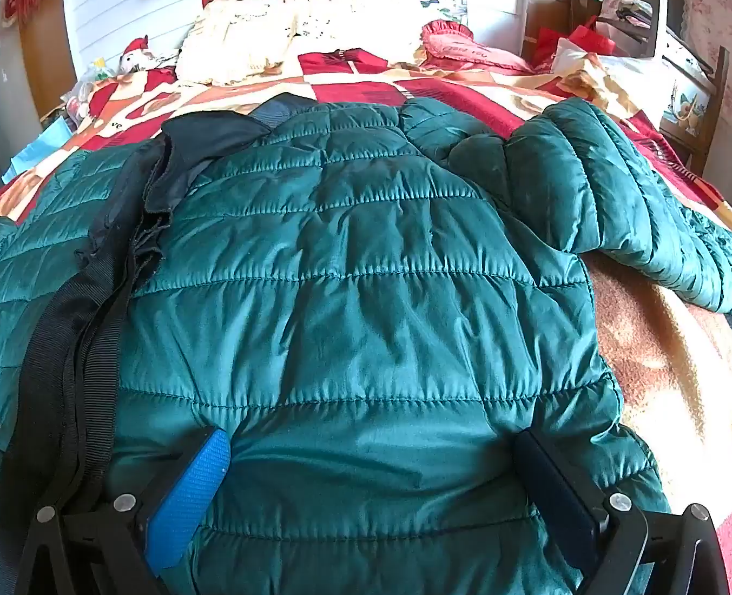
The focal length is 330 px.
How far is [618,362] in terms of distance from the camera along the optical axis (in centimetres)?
12.8

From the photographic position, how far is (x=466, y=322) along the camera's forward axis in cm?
11.7

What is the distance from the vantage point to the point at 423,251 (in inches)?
5.40

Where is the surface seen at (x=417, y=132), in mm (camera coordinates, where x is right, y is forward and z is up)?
(36, 217, 120)

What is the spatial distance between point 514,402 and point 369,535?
0.210ft

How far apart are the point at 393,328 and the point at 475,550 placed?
77mm

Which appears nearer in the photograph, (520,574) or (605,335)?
(520,574)

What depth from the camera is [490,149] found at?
0.552 ft

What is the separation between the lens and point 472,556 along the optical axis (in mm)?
66

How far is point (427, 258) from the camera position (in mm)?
135

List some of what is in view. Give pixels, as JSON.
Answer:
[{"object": "black zipper band", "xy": [73, 298]}, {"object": "sleeve", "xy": [678, 234]}]

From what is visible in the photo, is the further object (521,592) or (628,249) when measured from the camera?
(628,249)

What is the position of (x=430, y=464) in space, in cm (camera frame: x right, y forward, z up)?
(1.9, 8.5, -4.7)

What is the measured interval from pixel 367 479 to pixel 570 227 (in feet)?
0.438

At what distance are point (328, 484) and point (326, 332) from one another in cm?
5.1

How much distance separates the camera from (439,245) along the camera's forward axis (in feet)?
0.456

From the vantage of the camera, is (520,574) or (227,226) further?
(227,226)

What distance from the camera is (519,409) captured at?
100 millimetres
